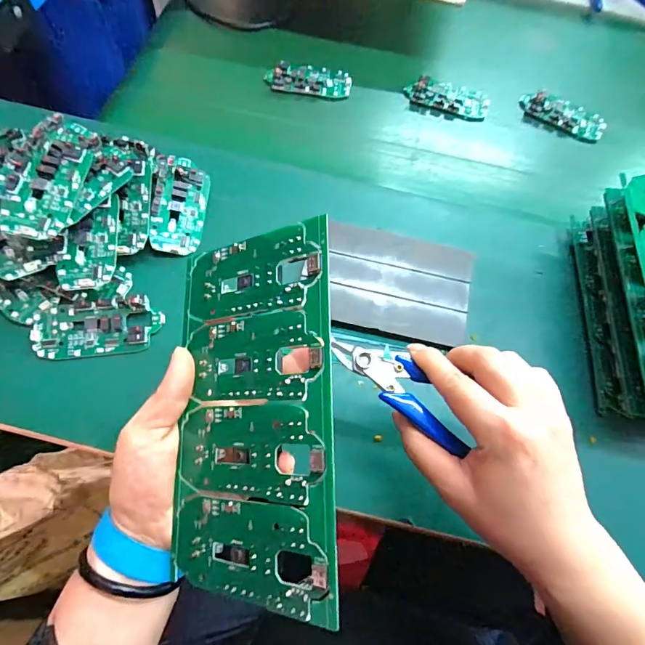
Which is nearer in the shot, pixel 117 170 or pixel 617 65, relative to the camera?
pixel 117 170

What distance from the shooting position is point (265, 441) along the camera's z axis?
210 mm

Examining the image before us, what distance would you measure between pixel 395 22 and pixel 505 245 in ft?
1.228

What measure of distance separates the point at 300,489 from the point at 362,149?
1.208 feet

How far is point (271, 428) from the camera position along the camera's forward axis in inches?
8.26

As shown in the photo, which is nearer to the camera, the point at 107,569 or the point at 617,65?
the point at 107,569

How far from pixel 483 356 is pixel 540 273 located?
19.6 cm

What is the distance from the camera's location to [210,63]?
1.600 feet

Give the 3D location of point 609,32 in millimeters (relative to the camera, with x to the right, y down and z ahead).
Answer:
(406, -411, 578)

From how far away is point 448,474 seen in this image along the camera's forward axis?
0.767 ft

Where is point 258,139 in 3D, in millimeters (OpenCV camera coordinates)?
(-68, -194, 435)

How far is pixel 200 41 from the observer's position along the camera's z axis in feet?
1.665

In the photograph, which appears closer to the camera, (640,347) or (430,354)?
(430,354)

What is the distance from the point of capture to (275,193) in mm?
414

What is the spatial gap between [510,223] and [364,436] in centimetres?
26.0

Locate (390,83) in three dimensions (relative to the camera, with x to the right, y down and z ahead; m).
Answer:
(0.081, -0.285, 0.487)

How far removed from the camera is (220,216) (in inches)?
15.37

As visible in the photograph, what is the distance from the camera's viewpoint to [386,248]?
374mm

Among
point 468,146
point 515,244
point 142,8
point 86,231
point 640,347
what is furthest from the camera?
point 142,8

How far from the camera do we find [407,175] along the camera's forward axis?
435 millimetres

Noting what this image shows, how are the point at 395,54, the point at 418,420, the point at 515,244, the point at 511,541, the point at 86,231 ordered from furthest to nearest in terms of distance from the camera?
the point at 395,54 > the point at 515,244 > the point at 86,231 > the point at 418,420 > the point at 511,541

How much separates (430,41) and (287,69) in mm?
222

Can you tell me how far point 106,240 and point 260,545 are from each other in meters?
0.269
